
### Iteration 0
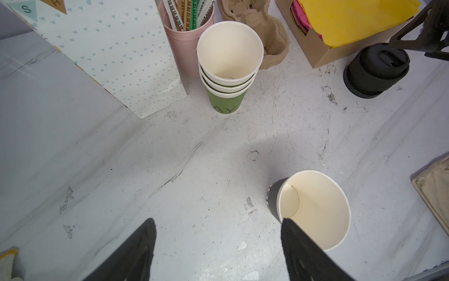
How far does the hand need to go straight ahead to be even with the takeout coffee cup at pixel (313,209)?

Roughly 12cm


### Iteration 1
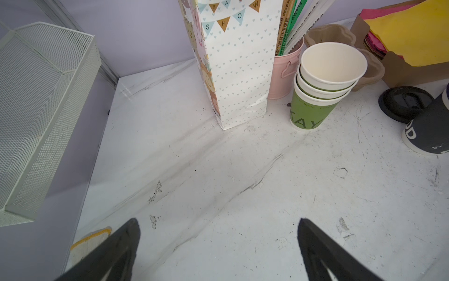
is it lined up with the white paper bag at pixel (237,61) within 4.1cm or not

No


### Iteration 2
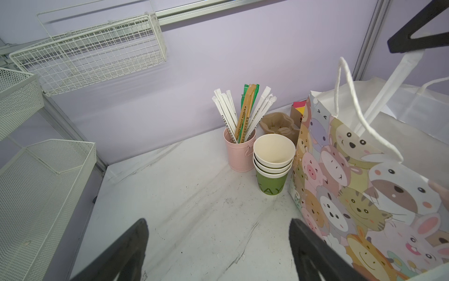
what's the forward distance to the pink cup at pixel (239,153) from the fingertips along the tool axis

Roughly 32cm

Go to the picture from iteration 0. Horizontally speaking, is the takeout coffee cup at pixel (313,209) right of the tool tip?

Yes

